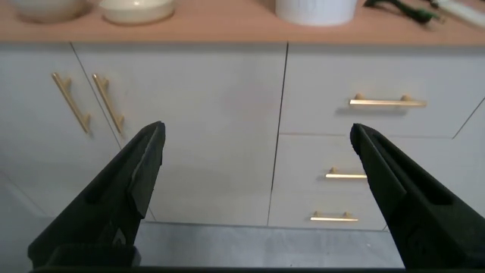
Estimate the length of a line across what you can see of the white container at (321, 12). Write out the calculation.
Actual size: about 13.0 cm
Endpoints: (276, 12), (354, 12)
Size in pixels = 354 - 276 = 78 px
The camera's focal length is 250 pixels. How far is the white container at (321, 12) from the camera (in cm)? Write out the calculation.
Depth = focal length * actual size / size in pixels = 250 * 13.0 / 78 = 41.7 cm
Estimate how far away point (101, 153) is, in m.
0.645
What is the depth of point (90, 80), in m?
0.485
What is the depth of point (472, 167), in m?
0.631
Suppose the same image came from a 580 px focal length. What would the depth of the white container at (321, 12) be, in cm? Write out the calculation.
Depth = focal length * actual size / size in pixels = 580 * 13.0 / 78 = 96.7 cm
